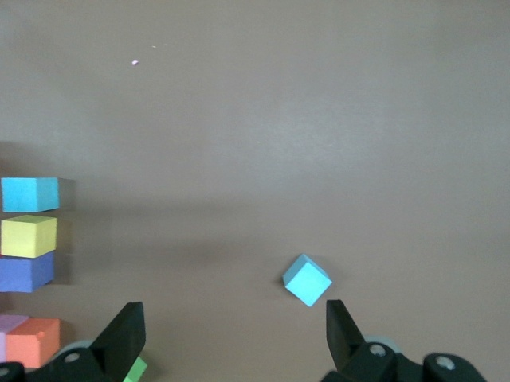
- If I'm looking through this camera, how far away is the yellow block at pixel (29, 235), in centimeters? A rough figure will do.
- 53 centimeters
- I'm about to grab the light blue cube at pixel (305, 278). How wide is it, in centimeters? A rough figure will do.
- 8 centimeters
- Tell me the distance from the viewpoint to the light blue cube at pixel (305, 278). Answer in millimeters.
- 548 millimeters
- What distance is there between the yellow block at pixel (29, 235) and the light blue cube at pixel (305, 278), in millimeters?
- 491 millimeters
